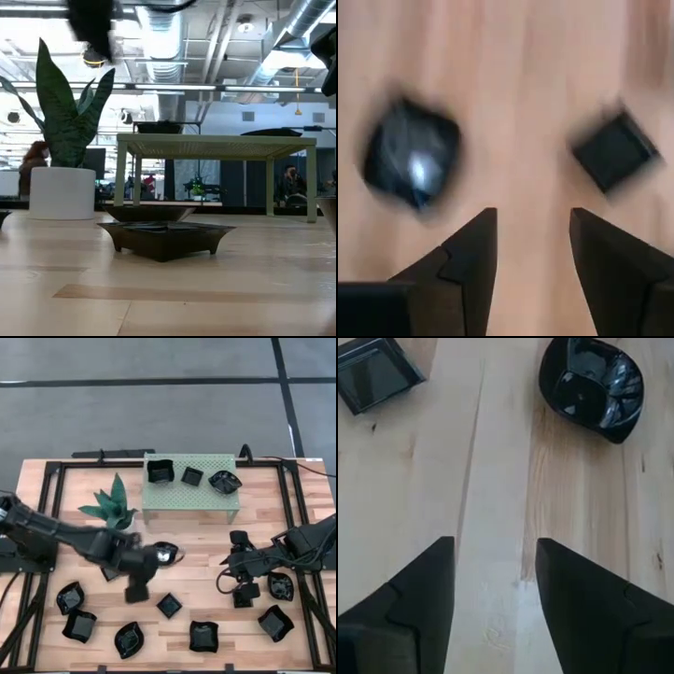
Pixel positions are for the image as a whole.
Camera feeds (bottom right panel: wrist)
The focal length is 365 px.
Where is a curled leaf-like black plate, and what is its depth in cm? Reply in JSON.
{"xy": [593, 381], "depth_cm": 29.2}
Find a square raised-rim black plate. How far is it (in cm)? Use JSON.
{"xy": [369, 368], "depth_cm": 28.5}
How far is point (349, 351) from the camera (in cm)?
28.5
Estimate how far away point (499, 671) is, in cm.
22.4
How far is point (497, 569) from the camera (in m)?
0.25
